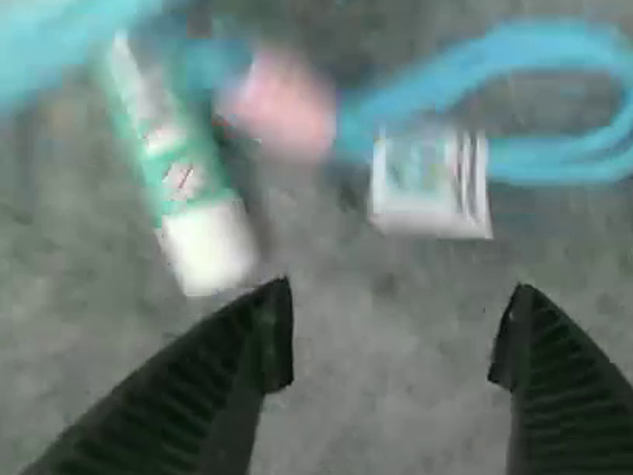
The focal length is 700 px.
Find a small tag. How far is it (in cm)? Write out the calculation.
Position in the image: (431, 172)
Edge pixels: (372, 182), (486, 182)
Size in the image = 486 - 372 = 114 px
Actual size ≈ 3.2 cm
Distance = focal length × actual size / size in the image = 700 × 3.2 / 114 = 19.6 cm
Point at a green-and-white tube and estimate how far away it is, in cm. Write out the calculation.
Position in the image: (202, 228)
Edge pixels: (142, 174), (215, 145)
Size in the image = √((215 - 142)² + (174 - 145)²) = 79 px
Actual size ≈ 1.9 cm
Distance = focal length × actual size / size in the image = 700 × 1.9 / 79 = 16.8 cm
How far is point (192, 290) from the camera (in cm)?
19.5
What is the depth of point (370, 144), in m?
0.192
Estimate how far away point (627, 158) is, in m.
0.201
